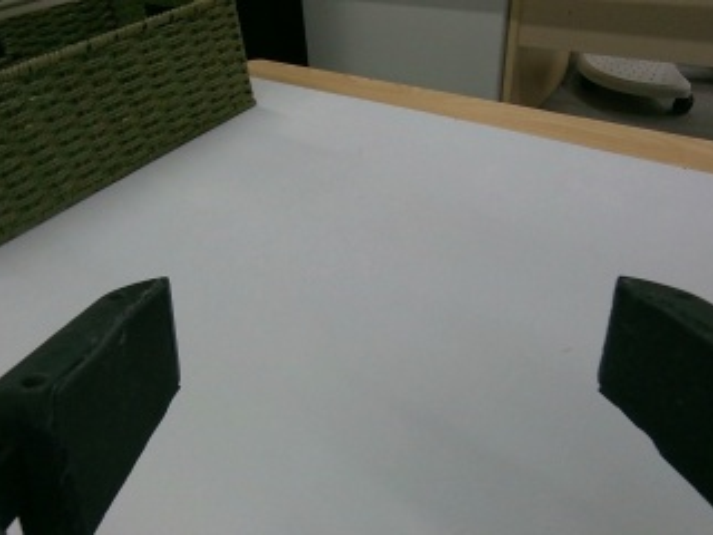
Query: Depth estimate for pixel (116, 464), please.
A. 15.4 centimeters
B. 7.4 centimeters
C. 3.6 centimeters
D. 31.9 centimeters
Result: B
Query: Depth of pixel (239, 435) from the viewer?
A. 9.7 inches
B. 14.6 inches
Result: A
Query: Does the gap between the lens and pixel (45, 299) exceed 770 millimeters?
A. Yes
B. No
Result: B
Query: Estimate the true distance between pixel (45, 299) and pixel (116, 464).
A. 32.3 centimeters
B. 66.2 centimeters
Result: A
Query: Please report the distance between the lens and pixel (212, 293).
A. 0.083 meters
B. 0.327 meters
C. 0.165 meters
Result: B
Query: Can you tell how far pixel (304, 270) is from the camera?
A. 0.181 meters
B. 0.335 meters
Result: B
